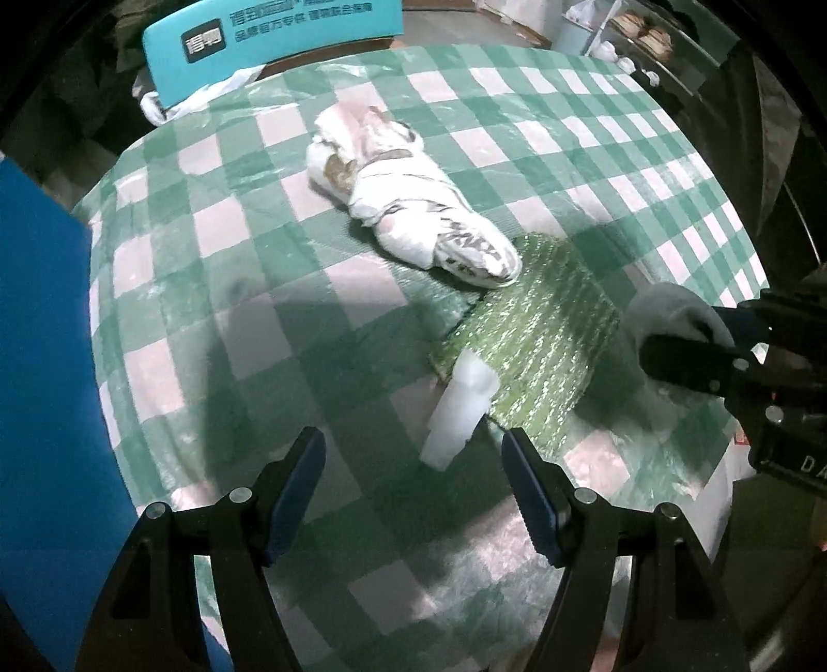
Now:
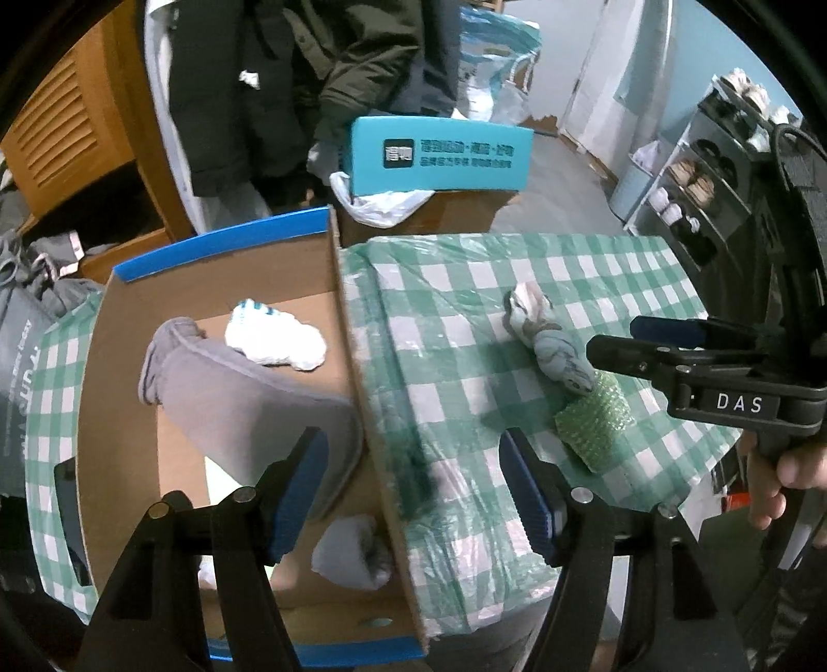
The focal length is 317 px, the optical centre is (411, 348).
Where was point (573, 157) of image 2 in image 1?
[498, 29]
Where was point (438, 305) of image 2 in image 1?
[193, 196]
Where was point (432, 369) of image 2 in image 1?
[163, 311]
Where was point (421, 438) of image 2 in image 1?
[151, 450]
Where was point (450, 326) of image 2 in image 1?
[207, 223]
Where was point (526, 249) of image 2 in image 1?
[365, 71]
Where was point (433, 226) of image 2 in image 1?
hidden
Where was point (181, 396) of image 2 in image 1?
out of view
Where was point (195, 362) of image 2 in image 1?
out of view
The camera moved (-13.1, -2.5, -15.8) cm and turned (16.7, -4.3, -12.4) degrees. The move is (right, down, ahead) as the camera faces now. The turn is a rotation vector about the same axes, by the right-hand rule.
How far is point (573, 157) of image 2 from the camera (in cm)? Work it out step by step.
Same point in image 1: (498, 29)
Lens distortion: too large to triangulate
Depth by eye: about 138.1 cm
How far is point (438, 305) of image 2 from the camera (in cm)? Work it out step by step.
Same point in image 1: (193, 196)
Lens distortion: too large to triangulate
Depth by eye: about 33.2 cm
